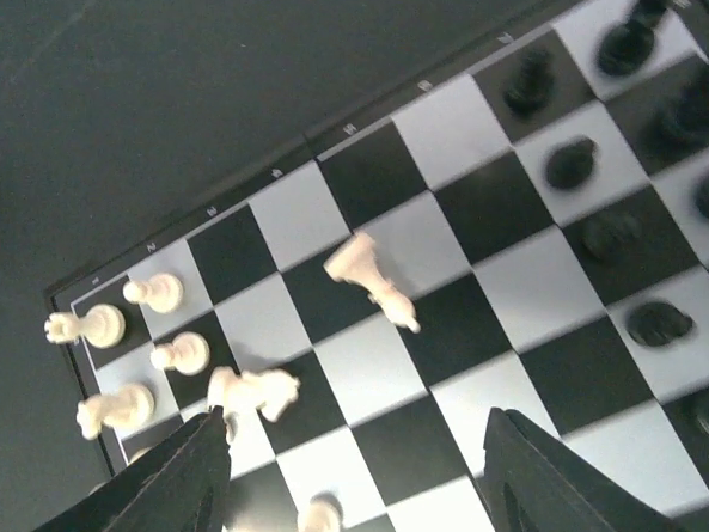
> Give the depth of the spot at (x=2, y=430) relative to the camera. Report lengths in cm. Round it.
23 cm.
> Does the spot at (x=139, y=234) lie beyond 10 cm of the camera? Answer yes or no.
Yes.
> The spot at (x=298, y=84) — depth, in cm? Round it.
20 cm.
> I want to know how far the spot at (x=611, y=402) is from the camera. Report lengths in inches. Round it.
6 in.
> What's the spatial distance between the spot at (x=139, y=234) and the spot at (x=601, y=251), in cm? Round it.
18 cm.
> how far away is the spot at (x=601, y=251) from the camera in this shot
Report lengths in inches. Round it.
6 in.
